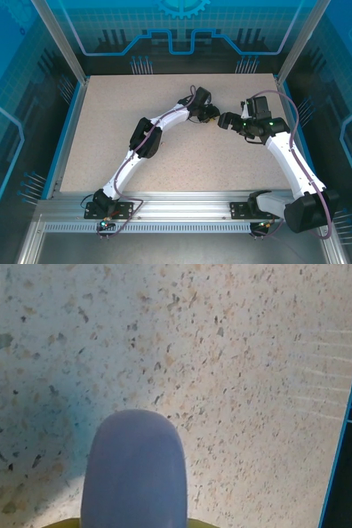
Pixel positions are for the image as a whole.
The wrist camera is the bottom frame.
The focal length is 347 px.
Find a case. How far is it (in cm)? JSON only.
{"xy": [132, 480], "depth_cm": 6.7}
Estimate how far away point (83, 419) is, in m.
0.106
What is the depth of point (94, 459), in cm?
7.1
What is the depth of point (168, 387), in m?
0.133
